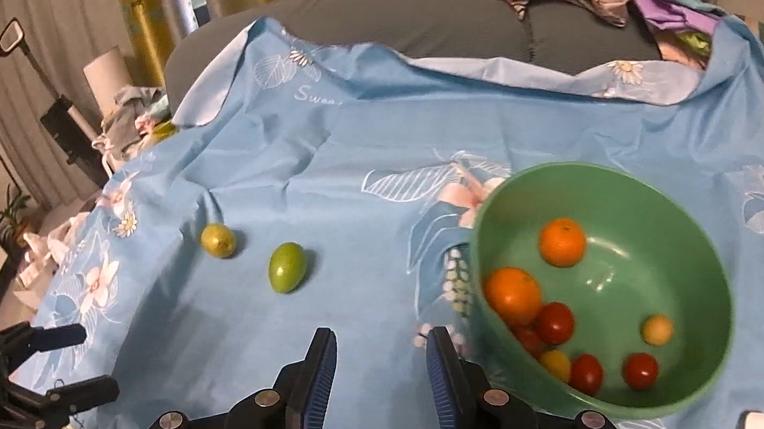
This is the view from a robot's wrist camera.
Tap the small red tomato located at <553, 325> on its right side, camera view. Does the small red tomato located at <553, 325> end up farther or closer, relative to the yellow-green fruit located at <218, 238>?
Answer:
Closer
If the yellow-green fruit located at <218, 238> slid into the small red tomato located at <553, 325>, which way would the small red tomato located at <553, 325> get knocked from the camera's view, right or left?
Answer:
Right
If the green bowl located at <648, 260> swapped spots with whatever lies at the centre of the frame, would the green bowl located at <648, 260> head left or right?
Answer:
Left
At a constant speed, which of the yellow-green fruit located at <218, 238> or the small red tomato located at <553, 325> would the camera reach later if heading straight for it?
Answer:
The yellow-green fruit
